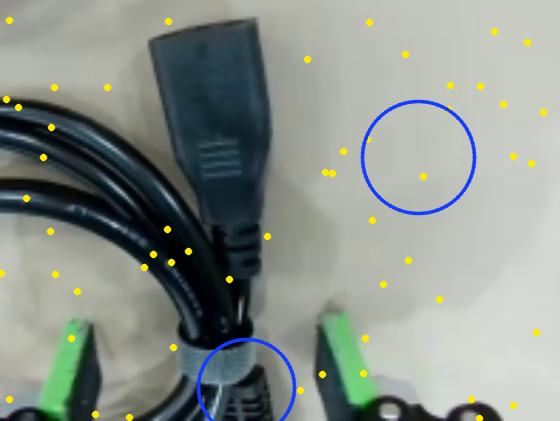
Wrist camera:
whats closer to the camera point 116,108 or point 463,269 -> Should be point 116,108.
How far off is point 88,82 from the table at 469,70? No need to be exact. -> I'd say 4 inches.
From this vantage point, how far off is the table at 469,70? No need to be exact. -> Around 5 inches.
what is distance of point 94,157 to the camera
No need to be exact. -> I'd say 5 inches.
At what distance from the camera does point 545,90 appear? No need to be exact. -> Around 5 inches.
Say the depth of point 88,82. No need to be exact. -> Its depth is about 5 inches.
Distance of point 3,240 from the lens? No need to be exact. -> I'd estimate 5 inches.
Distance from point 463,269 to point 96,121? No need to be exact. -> Straight line: 4 inches.
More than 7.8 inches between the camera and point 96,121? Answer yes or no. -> No.
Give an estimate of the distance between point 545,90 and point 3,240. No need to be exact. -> They're about 6 inches apart.
